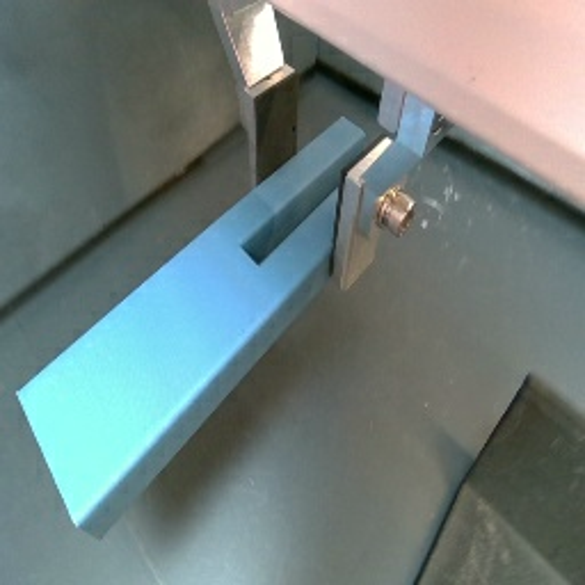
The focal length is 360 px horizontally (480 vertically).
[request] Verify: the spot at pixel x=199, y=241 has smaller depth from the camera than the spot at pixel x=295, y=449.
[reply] Yes
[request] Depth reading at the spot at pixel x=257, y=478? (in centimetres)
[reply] 15.2 cm
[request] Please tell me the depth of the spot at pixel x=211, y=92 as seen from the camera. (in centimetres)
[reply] 24.2 cm
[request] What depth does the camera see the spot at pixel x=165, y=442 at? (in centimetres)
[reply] 10.6 cm
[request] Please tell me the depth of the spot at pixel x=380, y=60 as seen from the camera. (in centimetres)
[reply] 7.2 cm
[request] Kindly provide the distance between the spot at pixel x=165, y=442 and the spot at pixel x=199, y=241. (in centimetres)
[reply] 5.7 cm
